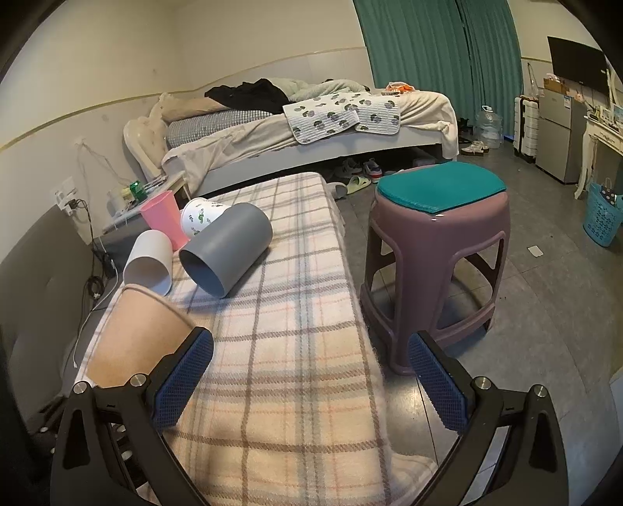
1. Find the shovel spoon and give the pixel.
I don't see a shovel spoon.
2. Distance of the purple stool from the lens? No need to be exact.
389 mm.
